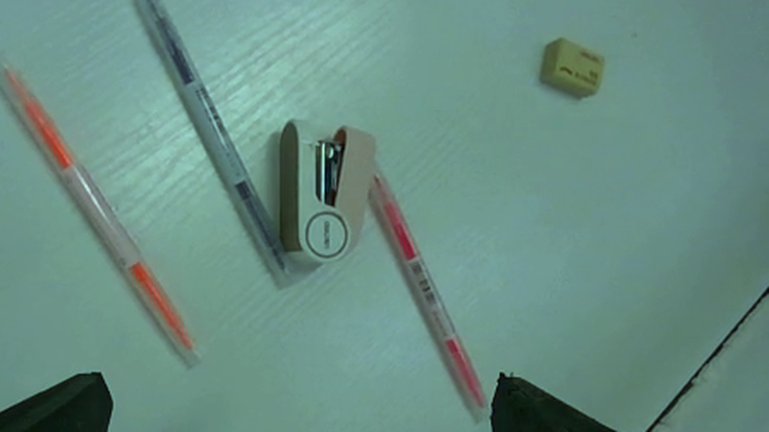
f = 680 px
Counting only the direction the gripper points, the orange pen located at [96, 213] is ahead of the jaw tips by 13.4 cm.
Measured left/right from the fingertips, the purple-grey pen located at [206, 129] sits 4.5 cm left.
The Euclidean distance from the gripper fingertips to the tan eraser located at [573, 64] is 30.5 cm.
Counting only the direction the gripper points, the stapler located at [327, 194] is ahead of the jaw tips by 15.7 cm.
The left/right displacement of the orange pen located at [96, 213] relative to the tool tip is 8.9 cm left.
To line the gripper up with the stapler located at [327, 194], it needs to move 0.9 cm right.
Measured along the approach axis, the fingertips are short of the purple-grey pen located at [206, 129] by 17.7 cm.
